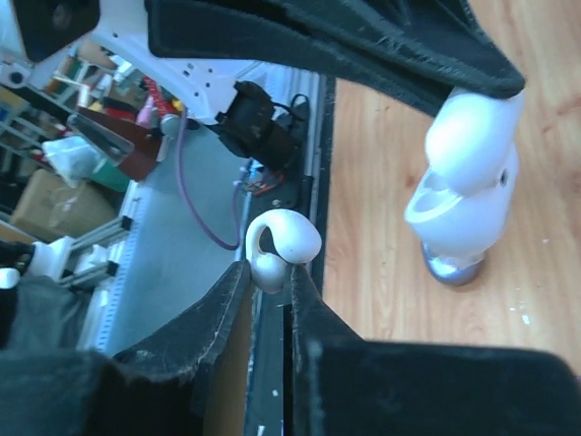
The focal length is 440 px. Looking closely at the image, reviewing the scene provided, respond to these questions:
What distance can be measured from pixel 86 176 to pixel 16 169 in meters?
2.04

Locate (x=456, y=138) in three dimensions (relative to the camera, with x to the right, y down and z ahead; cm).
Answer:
(4.6, -2.2, 12.2)

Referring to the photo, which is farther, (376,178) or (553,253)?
(376,178)

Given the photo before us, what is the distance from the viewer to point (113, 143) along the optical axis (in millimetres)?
977

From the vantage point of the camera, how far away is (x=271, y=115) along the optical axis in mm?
604

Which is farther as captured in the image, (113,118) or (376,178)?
(113,118)

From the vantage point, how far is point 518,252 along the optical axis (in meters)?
0.39

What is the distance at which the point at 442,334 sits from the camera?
400mm

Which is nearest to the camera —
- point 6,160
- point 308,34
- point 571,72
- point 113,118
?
point 308,34

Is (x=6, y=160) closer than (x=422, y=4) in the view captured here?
No

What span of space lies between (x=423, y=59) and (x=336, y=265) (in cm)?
40.0

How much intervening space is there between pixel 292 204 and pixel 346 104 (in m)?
0.17

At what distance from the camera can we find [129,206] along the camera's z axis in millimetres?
1025

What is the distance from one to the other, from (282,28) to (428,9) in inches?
1.98

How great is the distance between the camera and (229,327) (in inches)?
3.44

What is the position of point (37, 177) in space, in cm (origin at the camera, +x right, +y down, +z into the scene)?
(-209.1, -33.3, 353.0)

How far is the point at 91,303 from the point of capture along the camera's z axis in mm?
929

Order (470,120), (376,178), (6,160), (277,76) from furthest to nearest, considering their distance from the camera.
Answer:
(6,160)
(277,76)
(376,178)
(470,120)

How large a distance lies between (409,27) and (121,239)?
92.0cm

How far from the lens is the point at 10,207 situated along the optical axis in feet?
12.78

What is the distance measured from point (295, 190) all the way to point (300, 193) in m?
0.01

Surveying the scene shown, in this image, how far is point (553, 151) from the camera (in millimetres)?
407

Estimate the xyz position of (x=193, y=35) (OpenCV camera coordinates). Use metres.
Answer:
(-0.035, -0.066, 0.158)
